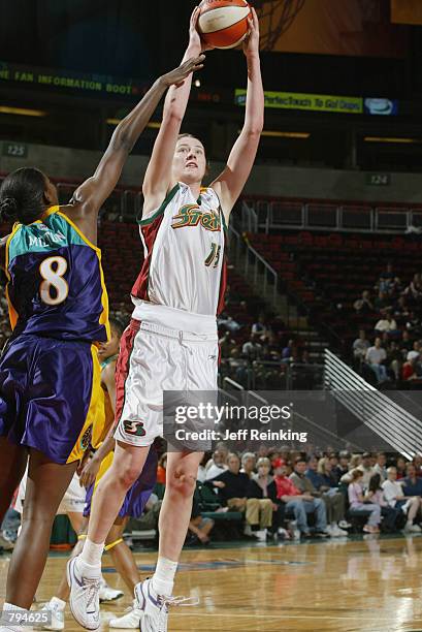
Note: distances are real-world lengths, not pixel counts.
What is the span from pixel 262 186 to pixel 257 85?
21909mm

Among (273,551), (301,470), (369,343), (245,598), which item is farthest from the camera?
(369,343)

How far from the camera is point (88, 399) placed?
4.05m

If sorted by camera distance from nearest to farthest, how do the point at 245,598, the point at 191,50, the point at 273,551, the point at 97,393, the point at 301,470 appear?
the point at 97,393
the point at 191,50
the point at 245,598
the point at 273,551
the point at 301,470

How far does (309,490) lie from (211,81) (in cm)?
1690

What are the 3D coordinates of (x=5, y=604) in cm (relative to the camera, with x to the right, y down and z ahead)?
(-78, 109, 371)

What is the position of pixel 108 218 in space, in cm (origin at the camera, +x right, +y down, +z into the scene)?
(-244, -233, 2334)

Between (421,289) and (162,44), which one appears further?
(162,44)

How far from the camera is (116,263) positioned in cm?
2098

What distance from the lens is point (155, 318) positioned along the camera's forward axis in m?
4.93

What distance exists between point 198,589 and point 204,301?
366cm

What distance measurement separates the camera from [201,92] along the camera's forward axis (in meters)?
27.2

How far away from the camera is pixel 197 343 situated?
4922 millimetres

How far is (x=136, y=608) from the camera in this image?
19.1 ft

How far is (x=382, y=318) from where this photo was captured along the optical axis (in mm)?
20219

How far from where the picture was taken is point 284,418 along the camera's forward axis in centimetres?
1498

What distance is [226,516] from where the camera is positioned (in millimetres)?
12250

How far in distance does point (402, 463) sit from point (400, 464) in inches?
1.9

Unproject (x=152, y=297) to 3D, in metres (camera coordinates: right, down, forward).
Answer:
(-0.30, -0.09, 4.98)

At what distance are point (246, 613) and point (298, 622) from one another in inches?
22.5

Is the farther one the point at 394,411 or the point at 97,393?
the point at 394,411

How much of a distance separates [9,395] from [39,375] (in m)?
0.15

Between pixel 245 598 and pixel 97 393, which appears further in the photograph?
pixel 245 598
